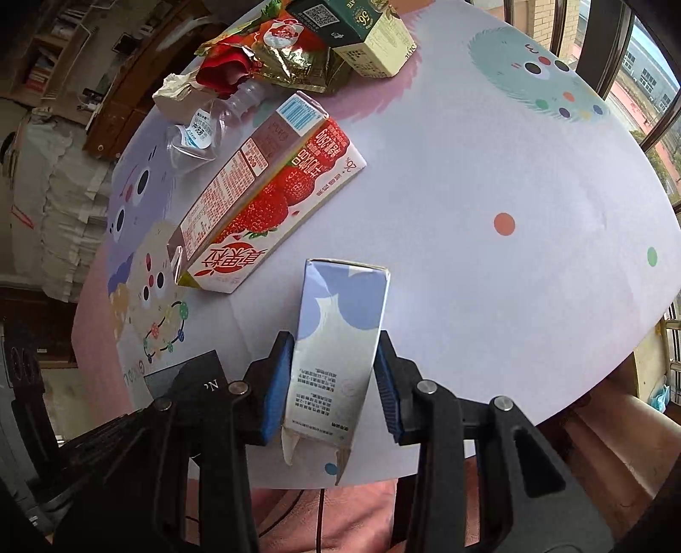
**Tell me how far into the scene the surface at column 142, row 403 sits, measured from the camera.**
About 267 mm

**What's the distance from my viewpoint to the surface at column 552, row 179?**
About 107 mm

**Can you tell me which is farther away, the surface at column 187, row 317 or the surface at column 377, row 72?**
The surface at column 187, row 317

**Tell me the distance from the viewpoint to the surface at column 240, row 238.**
About 148 mm

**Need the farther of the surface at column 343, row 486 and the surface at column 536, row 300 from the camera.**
The surface at column 343, row 486

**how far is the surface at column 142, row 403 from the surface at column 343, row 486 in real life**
About 320 mm

